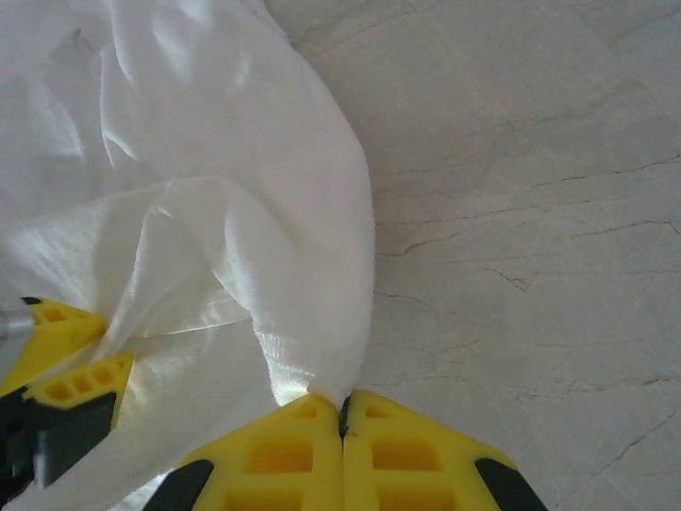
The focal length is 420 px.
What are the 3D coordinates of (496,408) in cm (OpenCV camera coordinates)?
(7.2, 6.8, 18.6)

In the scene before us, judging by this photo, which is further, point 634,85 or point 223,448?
point 634,85

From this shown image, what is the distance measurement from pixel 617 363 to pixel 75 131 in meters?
0.335

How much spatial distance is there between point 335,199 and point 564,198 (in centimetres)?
10.5

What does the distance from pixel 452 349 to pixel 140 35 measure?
260 millimetres

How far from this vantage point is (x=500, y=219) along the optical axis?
196mm

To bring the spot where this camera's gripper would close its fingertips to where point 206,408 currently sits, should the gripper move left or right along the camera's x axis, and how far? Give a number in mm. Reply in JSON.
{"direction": "left", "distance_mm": 72}

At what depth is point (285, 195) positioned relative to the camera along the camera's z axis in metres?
0.212

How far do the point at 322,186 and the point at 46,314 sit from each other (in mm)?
165

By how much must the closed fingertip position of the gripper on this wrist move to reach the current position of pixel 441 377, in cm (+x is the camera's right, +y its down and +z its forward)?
(4.8, 2.1, 10.2)

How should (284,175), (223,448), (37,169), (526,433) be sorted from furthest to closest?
(37,169) → (284,175) → (526,433) → (223,448)

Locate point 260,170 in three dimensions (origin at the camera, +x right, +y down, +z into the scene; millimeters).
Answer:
(-40, -46, 222)

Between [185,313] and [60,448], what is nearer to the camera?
[60,448]

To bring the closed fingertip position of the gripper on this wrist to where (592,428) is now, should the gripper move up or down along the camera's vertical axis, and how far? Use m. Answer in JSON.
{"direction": "down", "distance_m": 0.037}

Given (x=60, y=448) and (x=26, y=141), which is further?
(x=26, y=141)

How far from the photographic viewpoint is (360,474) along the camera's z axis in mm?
60

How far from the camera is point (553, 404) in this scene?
0.179 m

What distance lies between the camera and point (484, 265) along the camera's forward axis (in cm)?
19.5

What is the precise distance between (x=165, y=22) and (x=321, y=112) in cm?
12.6

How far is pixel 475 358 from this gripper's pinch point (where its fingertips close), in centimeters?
11.7

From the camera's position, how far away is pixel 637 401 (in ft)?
0.558

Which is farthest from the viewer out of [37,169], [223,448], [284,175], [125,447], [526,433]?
[37,169]

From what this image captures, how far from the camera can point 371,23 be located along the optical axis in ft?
0.754

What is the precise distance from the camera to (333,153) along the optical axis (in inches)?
8.20

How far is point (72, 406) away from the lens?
19.1cm

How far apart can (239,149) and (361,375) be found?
0.446 ft

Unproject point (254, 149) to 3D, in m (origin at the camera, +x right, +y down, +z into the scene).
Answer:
(-0.044, -0.058, 0.226)
